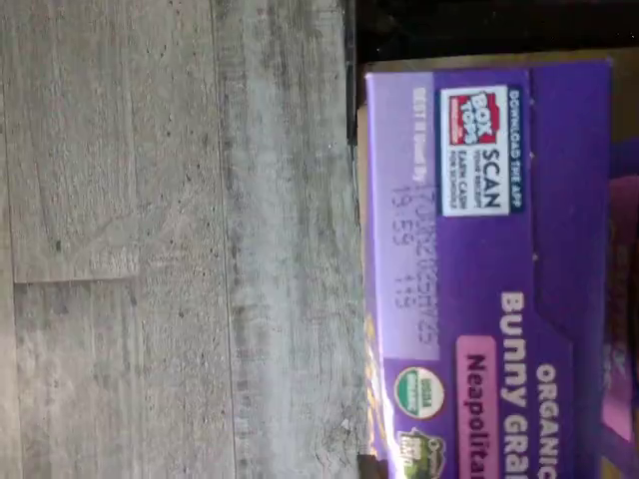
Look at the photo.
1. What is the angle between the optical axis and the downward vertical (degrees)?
2
